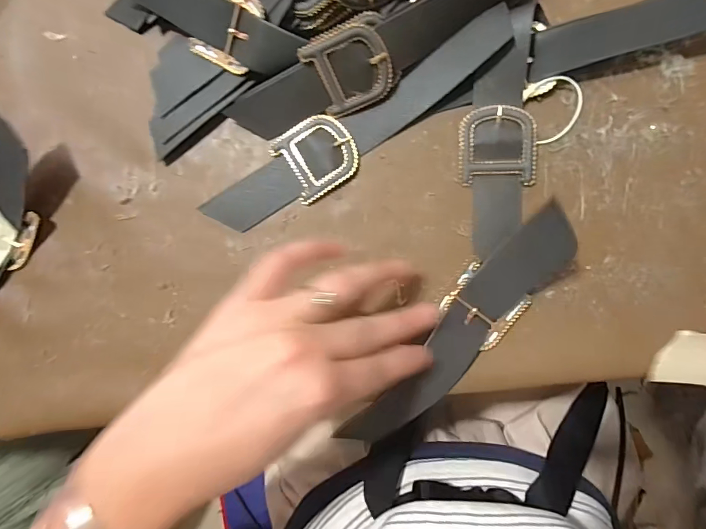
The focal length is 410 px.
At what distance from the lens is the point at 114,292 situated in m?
0.29

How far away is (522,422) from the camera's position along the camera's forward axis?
1.290ft

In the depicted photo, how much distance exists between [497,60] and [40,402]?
38.4cm

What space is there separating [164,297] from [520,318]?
0.24 metres

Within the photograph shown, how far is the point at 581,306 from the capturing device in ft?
0.84

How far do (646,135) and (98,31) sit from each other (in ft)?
1.25

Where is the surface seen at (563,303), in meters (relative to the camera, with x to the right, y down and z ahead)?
(0.135, 0.025, 0.259)

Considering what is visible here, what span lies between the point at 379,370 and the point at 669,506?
41.87 inches

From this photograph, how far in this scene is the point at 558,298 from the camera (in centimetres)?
25.9

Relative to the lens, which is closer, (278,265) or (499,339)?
(278,265)

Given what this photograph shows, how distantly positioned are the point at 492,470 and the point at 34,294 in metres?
0.38

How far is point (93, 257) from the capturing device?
0.969ft

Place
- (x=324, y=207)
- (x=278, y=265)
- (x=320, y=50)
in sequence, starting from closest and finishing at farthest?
(x=278, y=265), (x=320, y=50), (x=324, y=207)

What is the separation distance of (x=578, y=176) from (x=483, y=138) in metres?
0.07

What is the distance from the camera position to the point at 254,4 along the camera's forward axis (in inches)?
9.73

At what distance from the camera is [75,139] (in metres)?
0.29

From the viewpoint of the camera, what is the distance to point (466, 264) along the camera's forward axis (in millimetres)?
260

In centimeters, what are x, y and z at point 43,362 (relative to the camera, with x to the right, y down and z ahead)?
(-21.5, 6.8, 29.9)

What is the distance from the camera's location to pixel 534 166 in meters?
0.26

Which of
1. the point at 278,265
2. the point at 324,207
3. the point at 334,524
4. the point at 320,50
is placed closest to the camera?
the point at 278,265

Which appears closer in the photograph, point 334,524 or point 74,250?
point 74,250

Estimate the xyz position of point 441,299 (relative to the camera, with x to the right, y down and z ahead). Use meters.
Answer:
(0.058, 0.022, 0.265)

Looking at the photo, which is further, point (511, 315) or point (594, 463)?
point (594, 463)
